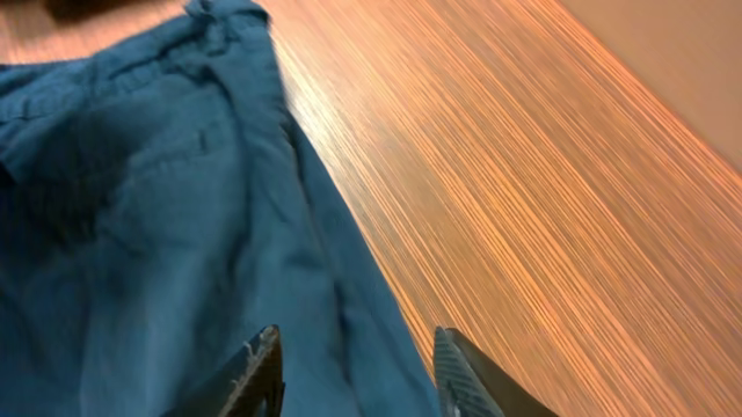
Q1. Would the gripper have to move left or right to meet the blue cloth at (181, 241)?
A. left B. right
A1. A

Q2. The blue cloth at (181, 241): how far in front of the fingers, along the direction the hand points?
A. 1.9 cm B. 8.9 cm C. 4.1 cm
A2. B

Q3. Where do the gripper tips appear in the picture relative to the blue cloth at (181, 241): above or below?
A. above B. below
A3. B

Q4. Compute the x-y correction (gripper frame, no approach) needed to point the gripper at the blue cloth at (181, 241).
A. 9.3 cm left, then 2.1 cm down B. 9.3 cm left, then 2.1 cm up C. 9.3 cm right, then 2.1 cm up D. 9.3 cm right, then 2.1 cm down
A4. A

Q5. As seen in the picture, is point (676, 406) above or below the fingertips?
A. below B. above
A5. A

